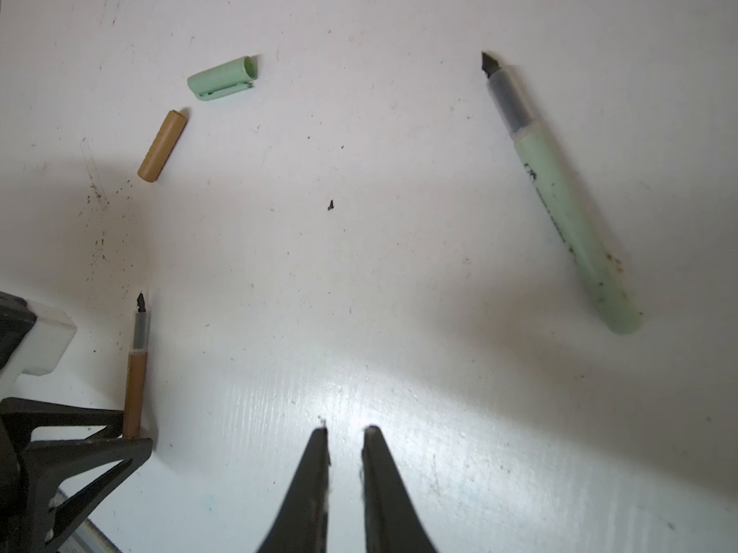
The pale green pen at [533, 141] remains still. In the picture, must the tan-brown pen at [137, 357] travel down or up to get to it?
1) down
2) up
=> 2)
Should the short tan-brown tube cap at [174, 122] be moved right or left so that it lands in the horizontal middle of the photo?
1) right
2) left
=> 1)
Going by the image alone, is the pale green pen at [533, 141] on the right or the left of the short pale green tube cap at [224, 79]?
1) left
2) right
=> 2)
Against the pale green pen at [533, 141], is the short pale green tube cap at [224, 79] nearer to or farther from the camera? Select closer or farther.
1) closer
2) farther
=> 2)
